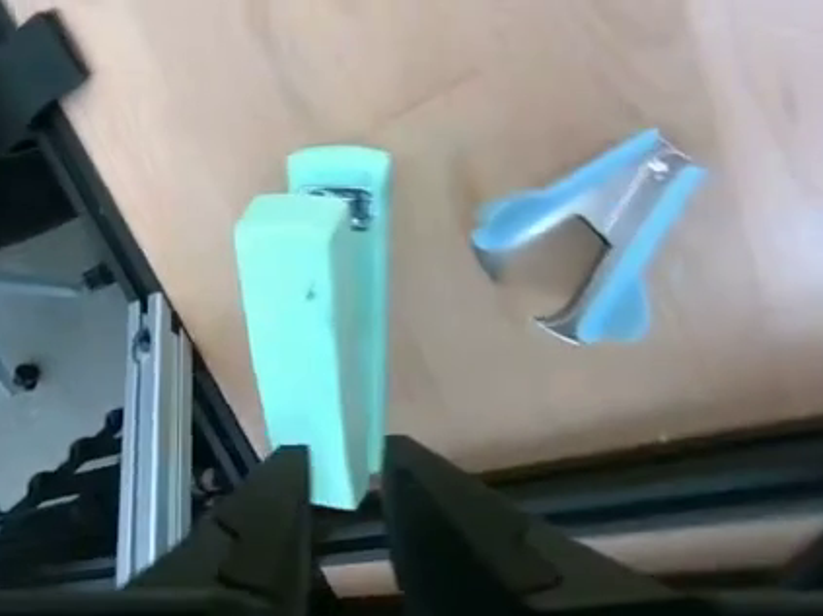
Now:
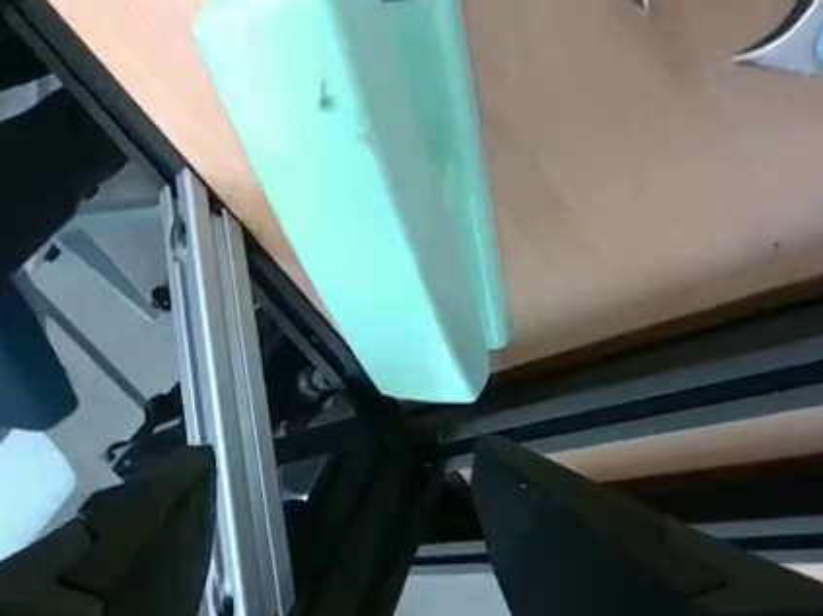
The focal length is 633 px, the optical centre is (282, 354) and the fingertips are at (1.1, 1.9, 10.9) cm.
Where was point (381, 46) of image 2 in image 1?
[346, 264]
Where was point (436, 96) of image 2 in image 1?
[365, 296]
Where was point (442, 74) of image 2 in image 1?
[371, 285]
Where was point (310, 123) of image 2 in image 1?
[296, 305]
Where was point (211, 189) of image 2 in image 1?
[174, 311]
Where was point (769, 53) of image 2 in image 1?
[554, 326]
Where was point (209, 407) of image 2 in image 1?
[145, 491]
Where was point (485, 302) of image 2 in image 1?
[371, 435]
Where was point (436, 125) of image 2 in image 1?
[362, 314]
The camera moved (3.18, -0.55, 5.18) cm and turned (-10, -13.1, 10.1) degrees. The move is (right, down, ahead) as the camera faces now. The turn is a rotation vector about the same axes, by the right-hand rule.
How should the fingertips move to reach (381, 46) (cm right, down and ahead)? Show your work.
Same point in image 1: (346, 264)
Lens distortion: small
With the camera's turn undone = (346, 264) rotated by (10, 13.1, -10.1) degrees = (475, 115)
Shift in x = 475 − 381 = 94 px
Pixels from centre = 475 − 282 = 193 px
Depth = (focal length × move right − pixels from centre × move ahead) ÷ shift = (633 × 3.18 − 193 × 5.18) ÷ 94 = (2012.94 − 999.74) ÷ 94 = 1013.2 ÷ 94 = 10.8 cm
Right of the camera = (x − centre x) × depth ÷ focal length = (381 − 282) × 10.8 ÷ 633 = 1.7 cm
Down from the camera = (y − centre y) × depth ÷ focal length = (46 − 354) × 10.8 ÷ 633 = -5.3 cm
Offset = (right, down, depth) − fingertips = (1.7, -5.3, 10.8) − (1.1, 1.9, 10.9) = (0.6, -7.2, -0.1) cm
Is that point where the fingertips would close? no
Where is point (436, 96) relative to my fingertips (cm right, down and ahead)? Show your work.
Same point in image 1: (365, 296)
Lens distortion: small
With the camera's turn undone = (365, 296) rotated by (10, 13.1, -10.1) degrees = (502, 146)
Shift in x = 502 − 436 = 66 px
Pixels from centre = 502 − 282 = 220 px
Depth = (focal length × move right − pixels from centre × move ahead) ÷ shift = (633 × 3.18 − 220 × 5.18) ÷ 66 = (2012.94 − 1139.6) ÷ 66 = 873.34 ÷ 66 = 13.2 cm
Right of the camera = (x − centre x) × depth ÷ focal length = (436 − 282) × 13.2 ÷ 633 = 3.2 cm
Down from the camera = (y − centre y) × depth ÷ focal length = (96 − 354) × 13.2 ÷ 633 = -5.4 cm
Offset = (right, down, depth) − fingertips = (3.2, -5.4, 13.2) − (1.1, 1.9, 10.9) = (2.1, -7.3, 2.3) cm
Is that point where the fingertips would close? no
